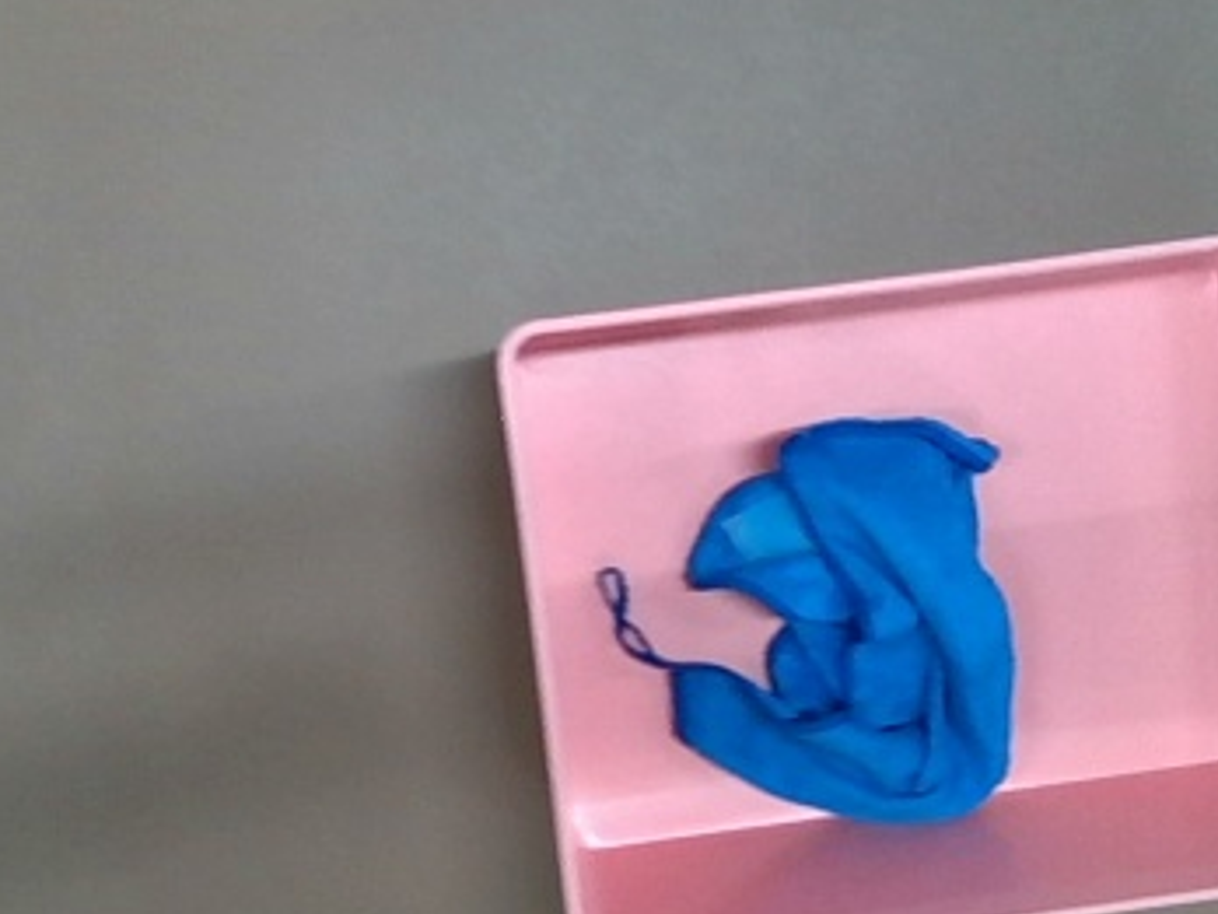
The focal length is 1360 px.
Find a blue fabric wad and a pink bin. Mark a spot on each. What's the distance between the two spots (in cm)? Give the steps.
Blue fabric wad: at (876, 719), depth ≈ 56.5 cm
Pink bin: at (1205, 544), depth ≈ 58.1 cm
Difference across the image ≈ 16.4 cm
Depth difference = 58.1 - 56.5 = 1.6 cm
Distance = sqrt(difference across the image^2 + depth difference^2) = sqrt(16.4^2 + 1.6^2) = 16.5 cm
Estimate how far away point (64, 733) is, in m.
0.58
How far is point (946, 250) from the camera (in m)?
0.56
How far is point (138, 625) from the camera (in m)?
0.57
